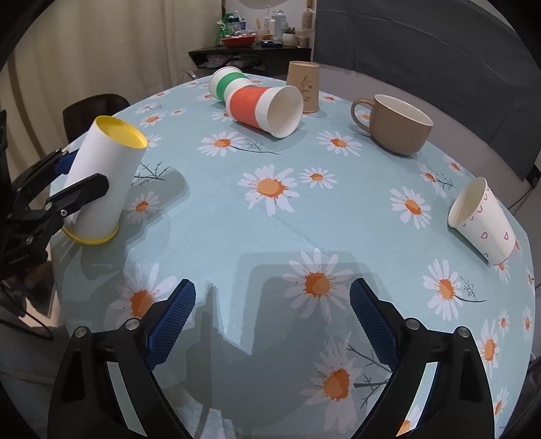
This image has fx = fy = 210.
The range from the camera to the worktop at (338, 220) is 178mm.
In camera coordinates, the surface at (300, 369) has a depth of 107mm.
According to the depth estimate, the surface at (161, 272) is 143mm from the camera.
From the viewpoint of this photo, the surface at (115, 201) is 132mm away.
